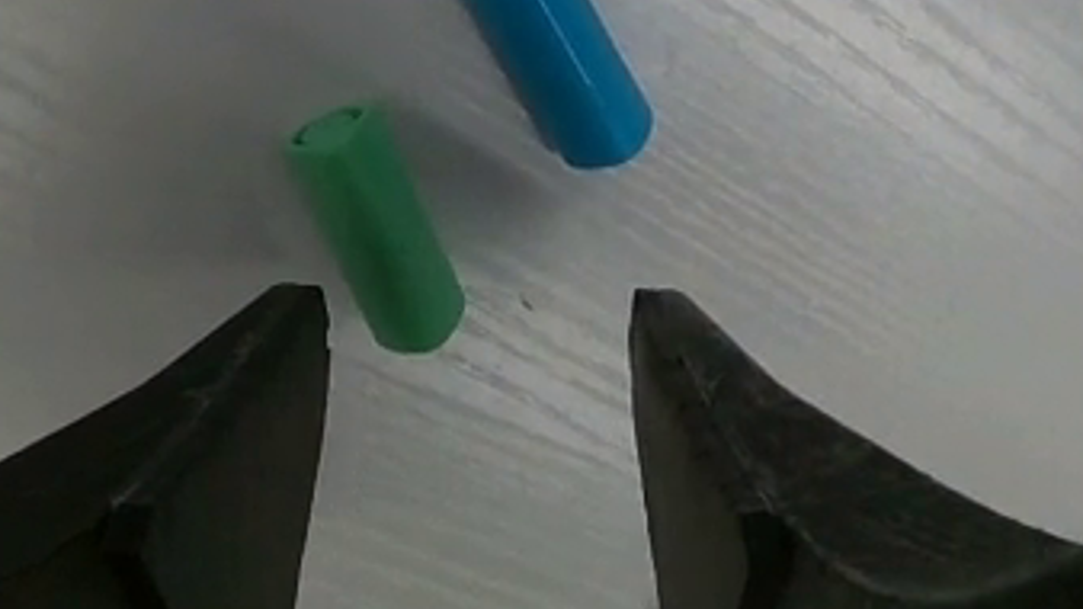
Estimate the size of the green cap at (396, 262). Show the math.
True span ≈ 3.2 cm
Endpoints: (324, 115), (438, 348)
Span in the image = √((438 - 324)² + (348 - 115)²) = 259 px
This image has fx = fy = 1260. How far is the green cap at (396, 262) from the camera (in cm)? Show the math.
Depth = focal length × true span / span in the image = 1260 × 3.2 / 259 = 15.6 cm
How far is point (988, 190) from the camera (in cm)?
17.6
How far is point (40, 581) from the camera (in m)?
0.069
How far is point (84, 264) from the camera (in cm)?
15.2
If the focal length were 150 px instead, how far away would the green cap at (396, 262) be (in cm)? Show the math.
Depth = focal length × true span / span in the image = 150 × 3.2 / 259 = 1.9 cm
